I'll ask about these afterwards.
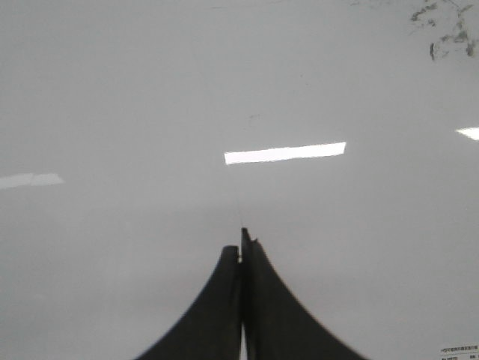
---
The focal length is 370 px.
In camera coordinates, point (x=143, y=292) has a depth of thirteen inches.
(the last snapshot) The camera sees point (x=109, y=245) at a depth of thirteen inches.
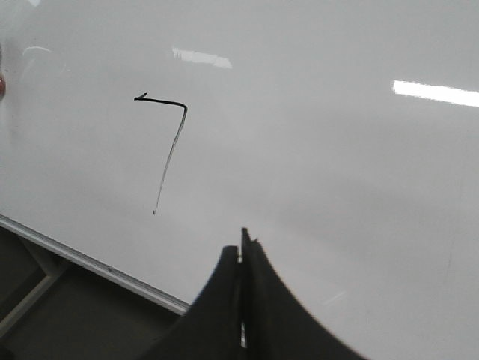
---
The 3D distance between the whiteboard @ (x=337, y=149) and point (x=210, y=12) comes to seven inches.
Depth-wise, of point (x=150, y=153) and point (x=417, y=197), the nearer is point (x=417, y=197).
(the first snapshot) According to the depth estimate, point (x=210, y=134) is thirteen inches from the camera.
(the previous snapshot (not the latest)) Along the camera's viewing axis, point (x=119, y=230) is thirteen inches out.
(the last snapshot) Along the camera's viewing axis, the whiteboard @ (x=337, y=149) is thirteen inches out.
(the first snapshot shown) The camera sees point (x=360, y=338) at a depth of thirteen inches.
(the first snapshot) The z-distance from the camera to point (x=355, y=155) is thirteen inches.
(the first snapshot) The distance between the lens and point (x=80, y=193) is thirteen inches.
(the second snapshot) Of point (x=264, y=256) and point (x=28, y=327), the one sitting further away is point (x=28, y=327).
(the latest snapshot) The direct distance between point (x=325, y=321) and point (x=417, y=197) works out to six inches.
